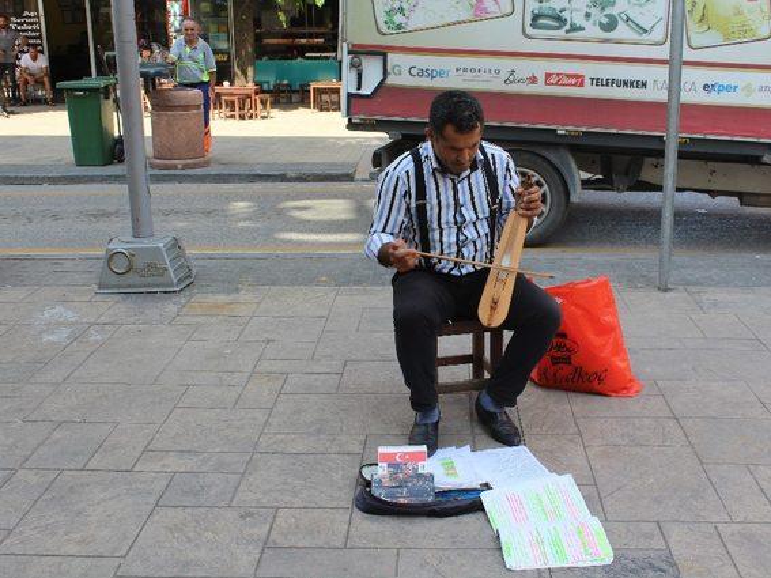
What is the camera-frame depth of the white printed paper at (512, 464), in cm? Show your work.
Edges: (477, 473), (539, 460)
Actual size across the line of sight ≈ 23.9 cm
Apparent size = √((539 − 477)² + (473 − 460)²) = 63 px
Focal length ≈ 920 px
Distance from the camera = focal length × actual size ÷ apparent size = 920 × 23.9 ÷ 63 = 349.0 cm
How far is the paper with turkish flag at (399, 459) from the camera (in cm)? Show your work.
Edges: (376, 458), (427, 458)
Actual size across the line of sight ≈ 18.8 cm
Apparent size = 427 − 376 = 51 px
Distance from the camera = focal length × actual size ÷ apparent size = 920 × 18.8 ÷ 51 = 339.1 cm
